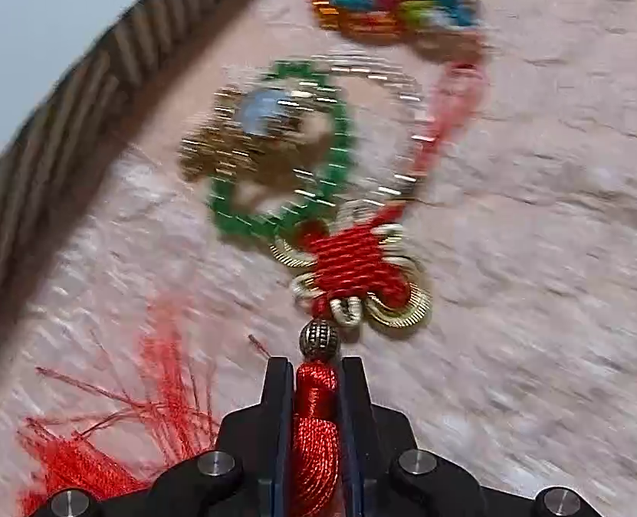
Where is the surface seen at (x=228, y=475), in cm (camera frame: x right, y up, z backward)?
(-1.5, -3.8, -7.5)

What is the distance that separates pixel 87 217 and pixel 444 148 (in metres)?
0.127

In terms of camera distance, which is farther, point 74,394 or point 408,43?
point 408,43

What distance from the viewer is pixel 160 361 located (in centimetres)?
13.0

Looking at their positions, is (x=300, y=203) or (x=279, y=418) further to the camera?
(x=300, y=203)

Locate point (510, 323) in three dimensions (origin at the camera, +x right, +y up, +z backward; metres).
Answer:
(0.058, -0.020, -0.134)

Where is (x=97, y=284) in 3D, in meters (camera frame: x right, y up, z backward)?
(-0.070, -0.008, -0.139)

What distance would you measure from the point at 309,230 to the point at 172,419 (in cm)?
6.9

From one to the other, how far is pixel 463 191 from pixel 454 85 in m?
0.050

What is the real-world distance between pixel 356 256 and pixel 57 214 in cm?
10.5

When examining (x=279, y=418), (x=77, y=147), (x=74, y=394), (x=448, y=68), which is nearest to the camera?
(x=279, y=418)

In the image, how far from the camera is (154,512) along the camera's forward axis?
0.212ft

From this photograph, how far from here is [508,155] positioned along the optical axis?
0.158 m

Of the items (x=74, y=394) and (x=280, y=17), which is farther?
(x=280, y=17)

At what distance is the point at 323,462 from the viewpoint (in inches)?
4.25

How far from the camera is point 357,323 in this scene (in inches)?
5.24

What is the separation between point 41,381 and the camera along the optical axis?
12.6 cm

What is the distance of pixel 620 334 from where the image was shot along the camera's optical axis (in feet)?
0.432

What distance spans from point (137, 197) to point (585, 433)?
0.536 feet

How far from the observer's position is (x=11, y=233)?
0.432 feet

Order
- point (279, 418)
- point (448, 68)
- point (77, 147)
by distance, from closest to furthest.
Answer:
point (279, 418), point (77, 147), point (448, 68)

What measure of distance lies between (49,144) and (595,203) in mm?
191

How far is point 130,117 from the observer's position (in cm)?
16.5
